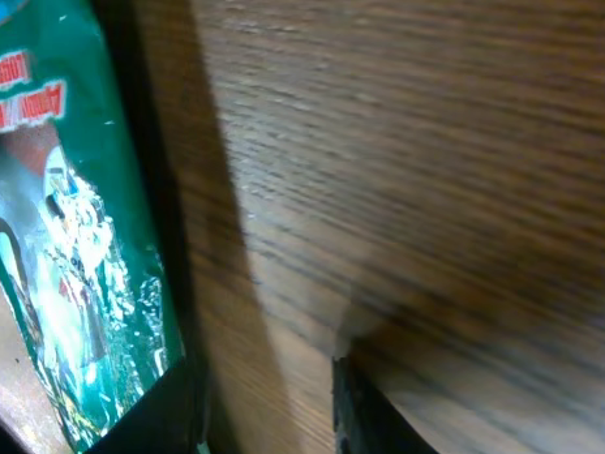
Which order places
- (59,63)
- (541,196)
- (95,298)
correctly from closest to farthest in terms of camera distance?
(541,196) < (59,63) < (95,298)

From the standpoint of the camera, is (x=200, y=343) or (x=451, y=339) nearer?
(x=451, y=339)

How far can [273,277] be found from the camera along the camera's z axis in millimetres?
99

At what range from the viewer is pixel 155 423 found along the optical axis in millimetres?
64

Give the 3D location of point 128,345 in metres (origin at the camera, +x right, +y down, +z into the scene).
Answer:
(-0.048, 0.032, 0.112)

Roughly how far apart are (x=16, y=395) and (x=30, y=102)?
282 millimetres

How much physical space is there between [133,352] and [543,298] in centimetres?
9.7

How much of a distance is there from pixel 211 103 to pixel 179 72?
0.011 m

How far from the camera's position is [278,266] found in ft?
0.318

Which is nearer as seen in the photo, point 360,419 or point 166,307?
point 360,419

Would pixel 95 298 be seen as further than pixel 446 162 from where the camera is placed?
Yes

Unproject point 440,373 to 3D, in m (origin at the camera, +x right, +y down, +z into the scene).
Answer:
(0.026, 0.029, 0.085)

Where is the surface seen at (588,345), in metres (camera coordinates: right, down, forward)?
(0.043, 0.018, 0.068)

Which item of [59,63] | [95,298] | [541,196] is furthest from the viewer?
[95,298]

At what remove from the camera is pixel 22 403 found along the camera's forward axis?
285 mm

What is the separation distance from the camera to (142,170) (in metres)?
0.110

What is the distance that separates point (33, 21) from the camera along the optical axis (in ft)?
0.284

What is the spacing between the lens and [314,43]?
7.2cm

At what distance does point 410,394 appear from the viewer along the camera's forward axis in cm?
9.1

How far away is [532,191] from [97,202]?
0.089 m

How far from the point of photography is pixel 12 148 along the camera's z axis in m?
0.107

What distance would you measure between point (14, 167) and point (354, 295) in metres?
0.098

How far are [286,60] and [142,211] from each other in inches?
1.95
